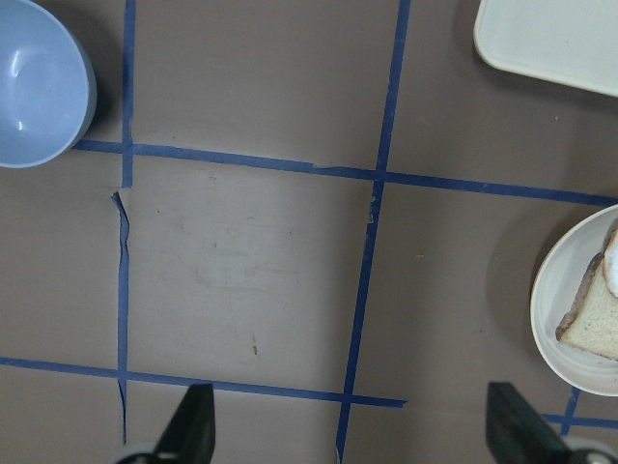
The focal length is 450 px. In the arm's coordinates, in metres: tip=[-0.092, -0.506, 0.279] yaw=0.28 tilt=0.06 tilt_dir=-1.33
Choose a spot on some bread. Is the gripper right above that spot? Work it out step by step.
Bread: pixel (589, 328)
Where the gripper would land: (326, 242)
Offset right in the picture ~ 0.256 m
Offset up in the picture ~ -0.089 m
Picture right, in the arm's axes = (cos(yaw), sin(yaw)) = (cos(0.28), sin(0.28)) = (0.961, 0.276)
Picture up, in the arm's axes = (-sin(yaw), cos(yaw)) = (-0.276, 0.961)
Move = offset right * picture right + offset up * picture up = 0.256 * (0.961, 0.276) + (-0.089) * (-0.276, 0.961) = (0.271, -0.015) m
Target = tip + move = (-0.092, -0.506) + (0.271, -0.015) = (0.179, -0.521) m
Distance to move = sqrt(0.271**2 + (-0.015)**2) = 0.271 m
Lined up (within 0.02 m)? 0.271 >= 0.02, so no
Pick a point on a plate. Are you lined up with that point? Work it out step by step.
Plate: pixel (591, 372)
Where the gripper would land: (326, 242)
Offset right in the picture ~ 0.268 m
Offset up in the picture ~ -0.142 m
Picture right, in the arm's axes = (cos(yaw), sin(yaw)) = (cos(0.28), sin(0.28)) = (0.961, 0.276)
Picture up, in the arm's axes = (-sin(yaw), cos(yaw)) = (-0.276, 0.961)
Move = offset right * picture right + offset up * picture up = 0.268 * (0.961, 0.276) + (-0.142) * (-0.276, 0.961) = (0.297, -0.062) m
Target = tip + move = (-0.092, -0.506) + (0.297, -0.062) = (0.205, -0.568) m
Distance to move = sqrt(0.297**2 + (-0.062)**2) = 0.303 m
Lined up (within 0.02 m)? 0.303 >= 0.02, so no
